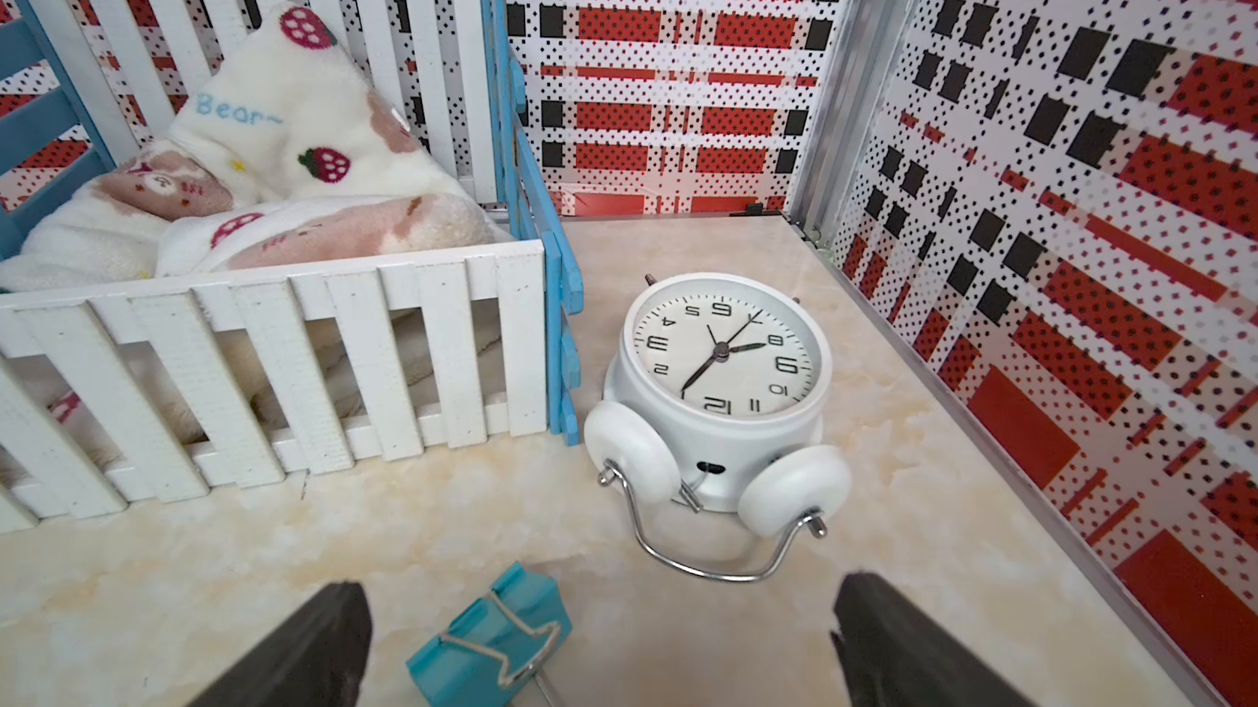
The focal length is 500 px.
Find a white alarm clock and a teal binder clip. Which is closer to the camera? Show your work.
White alarm clock: at (703, 427), depth ~ 21.4 cm
Teal binder clip: at (498, 642), depth ~ 17.1 cm
Depths: 17.1 < 21.4
Closer to the camera: teal binder clip
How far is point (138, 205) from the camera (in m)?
0.316
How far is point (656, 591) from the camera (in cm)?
20.9
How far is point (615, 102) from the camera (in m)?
0.451
